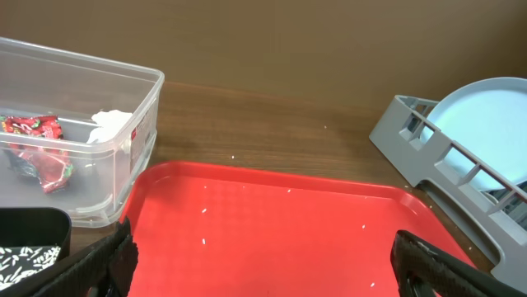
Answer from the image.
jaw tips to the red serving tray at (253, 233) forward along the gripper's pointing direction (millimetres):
157
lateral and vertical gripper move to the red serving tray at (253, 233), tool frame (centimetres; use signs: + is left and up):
(1.2, -14.5)
